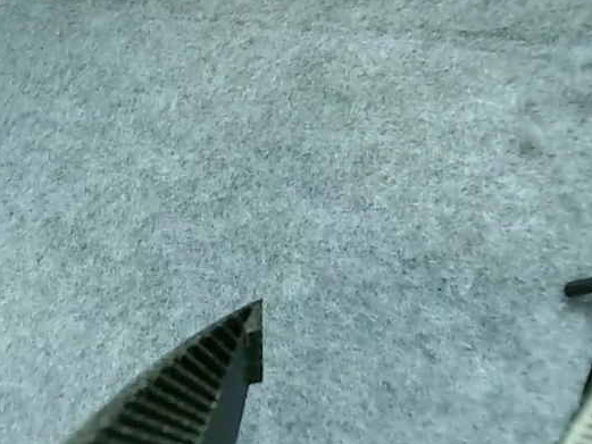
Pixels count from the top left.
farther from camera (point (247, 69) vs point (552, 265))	point (247, 69)
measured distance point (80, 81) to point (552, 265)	229 millimeters
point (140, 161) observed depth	223 millimeters
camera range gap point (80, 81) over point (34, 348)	59 millimeters
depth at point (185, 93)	233 millimeters
